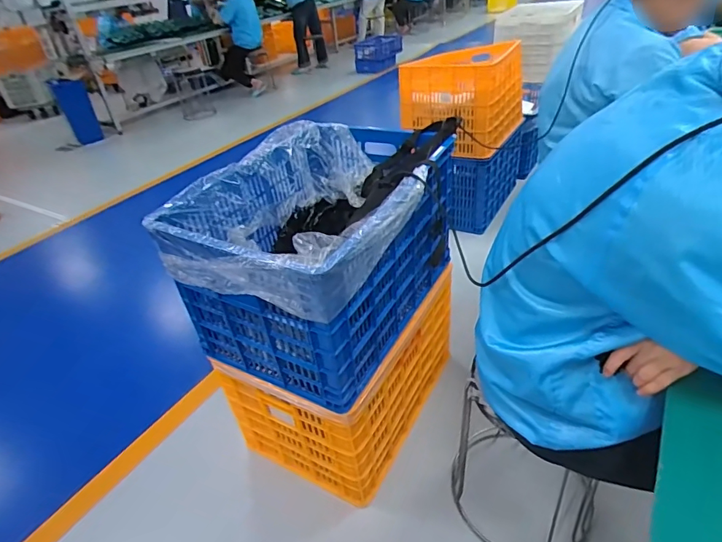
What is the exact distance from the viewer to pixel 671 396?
0.554m

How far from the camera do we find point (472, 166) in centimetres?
199.5

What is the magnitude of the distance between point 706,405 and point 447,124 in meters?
0.853

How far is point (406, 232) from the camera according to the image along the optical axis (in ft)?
3.370

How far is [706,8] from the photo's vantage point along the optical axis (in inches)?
41.58

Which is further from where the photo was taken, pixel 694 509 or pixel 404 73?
pixel 404 73

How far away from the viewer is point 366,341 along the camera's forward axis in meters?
0.990

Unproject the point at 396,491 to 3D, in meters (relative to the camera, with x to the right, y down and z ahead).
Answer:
(0.094, 0.587, 1.188)

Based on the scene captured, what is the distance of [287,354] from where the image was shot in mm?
951

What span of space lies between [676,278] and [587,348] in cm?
18.4

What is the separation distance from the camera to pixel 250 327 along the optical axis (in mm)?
952

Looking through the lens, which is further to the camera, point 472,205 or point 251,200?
point 472,205

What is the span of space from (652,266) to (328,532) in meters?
0.978

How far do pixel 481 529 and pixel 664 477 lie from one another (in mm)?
805

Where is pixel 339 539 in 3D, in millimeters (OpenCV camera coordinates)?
(-53, 657, 1090)

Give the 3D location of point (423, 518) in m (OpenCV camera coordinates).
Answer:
(0.160, 0.638, 1.148)

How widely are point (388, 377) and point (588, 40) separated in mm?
967

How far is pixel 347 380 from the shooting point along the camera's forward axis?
37.19 inches

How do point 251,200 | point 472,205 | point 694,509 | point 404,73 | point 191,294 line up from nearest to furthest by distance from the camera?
point 694,509
point 191,294
point 251,200
point 404,73
point 472,205

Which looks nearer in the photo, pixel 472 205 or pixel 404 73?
pixel 404 73

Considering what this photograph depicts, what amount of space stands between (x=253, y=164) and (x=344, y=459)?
0.761m

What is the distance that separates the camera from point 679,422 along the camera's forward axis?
1.668ft

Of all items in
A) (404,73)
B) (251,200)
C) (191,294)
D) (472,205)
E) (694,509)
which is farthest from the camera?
(472,205)
